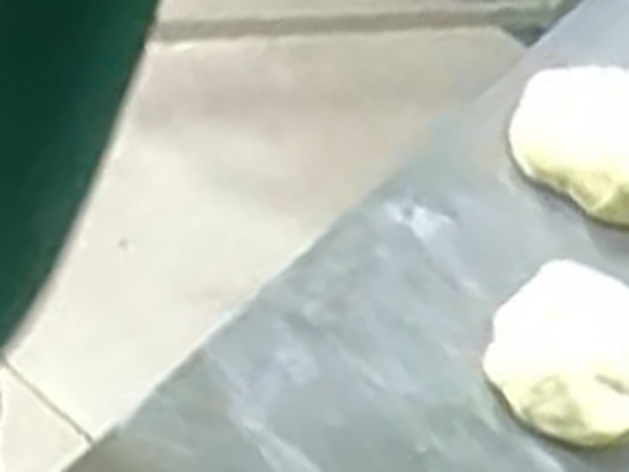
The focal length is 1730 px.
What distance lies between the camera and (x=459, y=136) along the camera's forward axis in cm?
70.5

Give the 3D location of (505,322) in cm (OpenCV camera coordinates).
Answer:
(6.8, 3.1, 62.9)

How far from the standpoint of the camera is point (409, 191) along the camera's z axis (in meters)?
0.679

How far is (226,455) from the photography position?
1.963ft

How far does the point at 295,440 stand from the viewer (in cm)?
61.1

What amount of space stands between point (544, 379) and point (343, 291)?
8.2cm

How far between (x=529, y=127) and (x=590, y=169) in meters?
0.031

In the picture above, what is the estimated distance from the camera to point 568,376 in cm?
60.8

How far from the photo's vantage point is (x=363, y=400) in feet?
2.046

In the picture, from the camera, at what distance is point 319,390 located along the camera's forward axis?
0.623 m

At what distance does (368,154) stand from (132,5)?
1446mm

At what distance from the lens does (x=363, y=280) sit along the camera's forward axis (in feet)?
2.146

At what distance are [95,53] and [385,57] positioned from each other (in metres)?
1.460

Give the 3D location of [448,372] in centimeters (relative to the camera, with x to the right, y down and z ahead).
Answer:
(4.9, 5.0, 64.0)

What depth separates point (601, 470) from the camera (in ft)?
2.100

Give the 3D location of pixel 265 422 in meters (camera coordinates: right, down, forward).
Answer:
(-0.017, 0.066, 0.611)

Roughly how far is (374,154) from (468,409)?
1101 millimetres

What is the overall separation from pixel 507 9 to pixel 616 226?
1085mm
